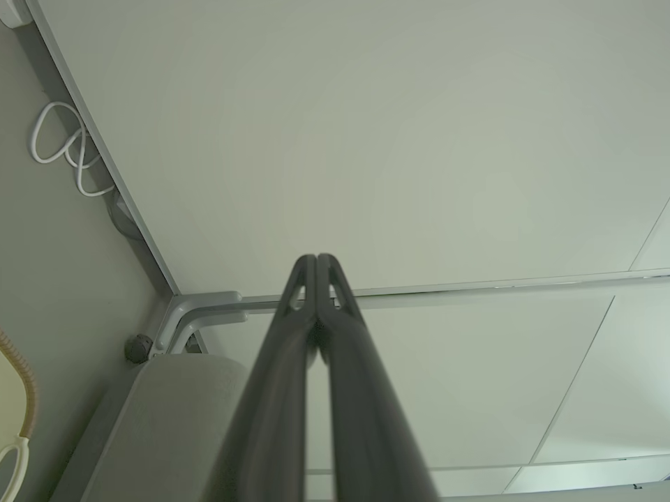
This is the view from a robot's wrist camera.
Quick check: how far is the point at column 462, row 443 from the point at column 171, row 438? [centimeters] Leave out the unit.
119.7
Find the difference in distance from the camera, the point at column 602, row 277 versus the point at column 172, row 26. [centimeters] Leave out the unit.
34.1
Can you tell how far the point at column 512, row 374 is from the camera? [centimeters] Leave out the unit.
108.2
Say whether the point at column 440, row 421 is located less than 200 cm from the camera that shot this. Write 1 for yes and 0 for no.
1
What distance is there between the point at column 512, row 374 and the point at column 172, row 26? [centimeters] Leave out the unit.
124.8
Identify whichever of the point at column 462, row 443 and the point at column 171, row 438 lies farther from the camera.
point at column 462, row 443
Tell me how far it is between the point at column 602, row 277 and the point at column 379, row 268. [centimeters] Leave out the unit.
56.7
